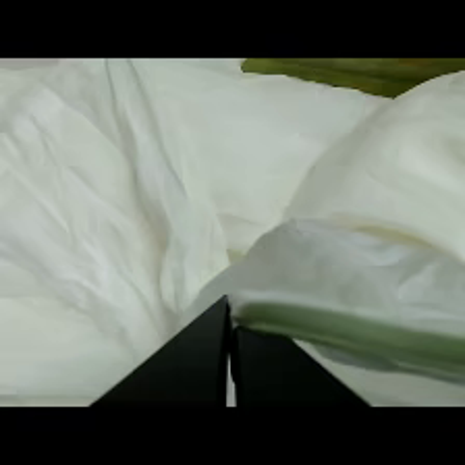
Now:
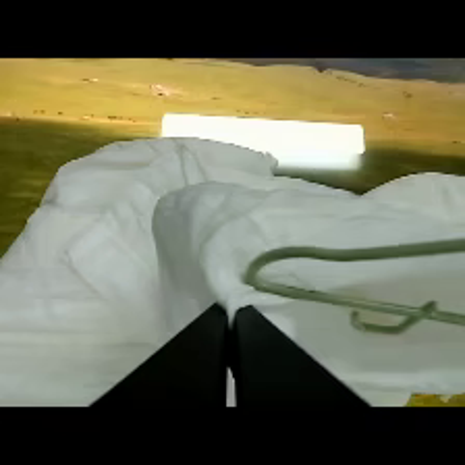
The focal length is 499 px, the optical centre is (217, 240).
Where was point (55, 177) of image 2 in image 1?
out of view
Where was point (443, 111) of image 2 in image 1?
out of view
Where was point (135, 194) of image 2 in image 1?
[43, 108]
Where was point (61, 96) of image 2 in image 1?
out of view
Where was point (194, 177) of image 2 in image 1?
[122, 83]
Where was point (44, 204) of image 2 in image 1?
out of view
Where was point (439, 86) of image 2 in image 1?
out of view
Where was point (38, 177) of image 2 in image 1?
out of view
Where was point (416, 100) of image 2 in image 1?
out of view
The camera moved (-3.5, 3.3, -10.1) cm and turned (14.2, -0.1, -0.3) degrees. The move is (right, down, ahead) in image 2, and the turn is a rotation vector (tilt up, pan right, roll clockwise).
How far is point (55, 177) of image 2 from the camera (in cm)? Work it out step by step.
In image 1: out of view, so can't triangulate
Depth ≈ 41.7 cm
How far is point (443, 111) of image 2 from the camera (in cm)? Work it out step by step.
In image 1: out of view, so can't triangulate
Depth ≈ 52.6 cm
